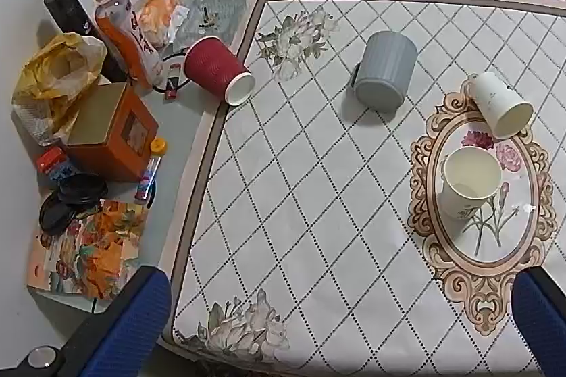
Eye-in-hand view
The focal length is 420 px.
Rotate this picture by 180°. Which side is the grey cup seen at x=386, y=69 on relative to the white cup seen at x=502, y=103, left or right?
right
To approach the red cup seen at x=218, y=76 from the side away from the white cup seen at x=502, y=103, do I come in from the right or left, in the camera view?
left
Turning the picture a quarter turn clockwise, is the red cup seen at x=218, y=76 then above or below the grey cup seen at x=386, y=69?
above
